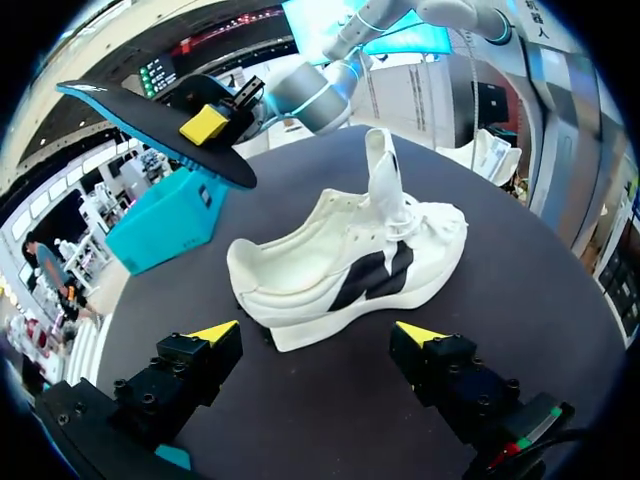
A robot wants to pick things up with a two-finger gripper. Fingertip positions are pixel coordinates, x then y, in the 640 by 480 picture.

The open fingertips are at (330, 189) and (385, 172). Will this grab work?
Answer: No

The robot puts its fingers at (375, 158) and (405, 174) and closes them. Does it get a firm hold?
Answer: No

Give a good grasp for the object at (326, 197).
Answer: [[351, 183], [408, 170]]

